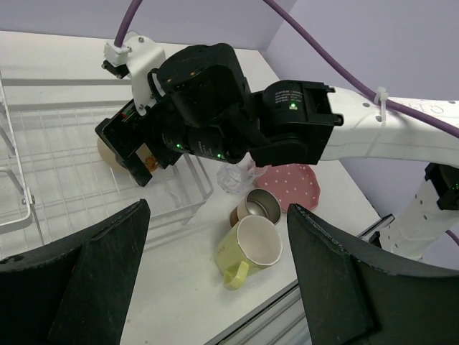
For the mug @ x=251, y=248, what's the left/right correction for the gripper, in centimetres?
right 4.3 cm

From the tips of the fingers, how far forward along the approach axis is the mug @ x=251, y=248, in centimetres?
12.5 cm

